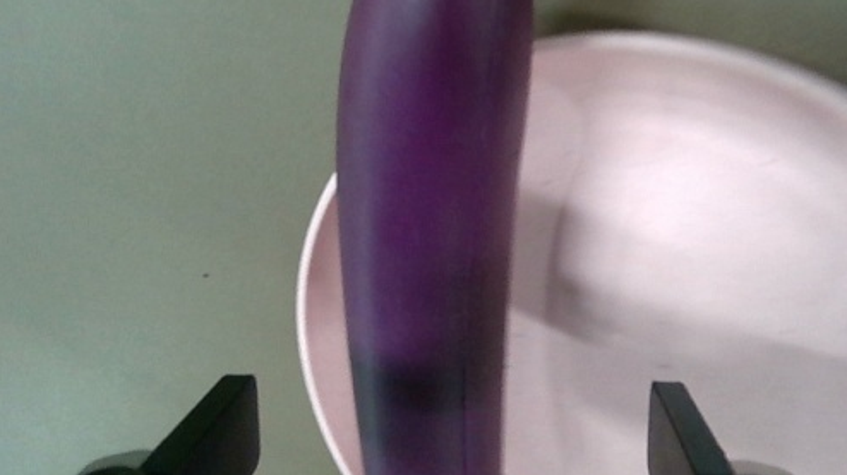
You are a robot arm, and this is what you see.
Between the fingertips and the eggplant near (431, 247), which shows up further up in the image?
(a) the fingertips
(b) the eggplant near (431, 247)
b
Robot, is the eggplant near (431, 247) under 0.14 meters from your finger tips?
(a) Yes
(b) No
a
